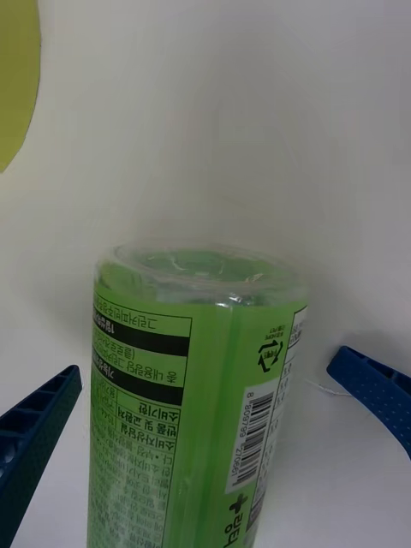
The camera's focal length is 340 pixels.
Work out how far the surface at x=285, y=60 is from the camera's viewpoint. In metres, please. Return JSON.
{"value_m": 0.109}

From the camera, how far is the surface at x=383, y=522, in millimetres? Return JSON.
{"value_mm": 130}

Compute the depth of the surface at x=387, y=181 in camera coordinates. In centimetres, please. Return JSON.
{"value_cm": 10.6}

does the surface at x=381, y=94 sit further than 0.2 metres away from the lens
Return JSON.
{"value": false}

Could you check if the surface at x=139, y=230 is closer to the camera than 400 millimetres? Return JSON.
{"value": true}

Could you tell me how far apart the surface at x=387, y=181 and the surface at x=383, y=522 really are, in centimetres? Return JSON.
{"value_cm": 12.9}

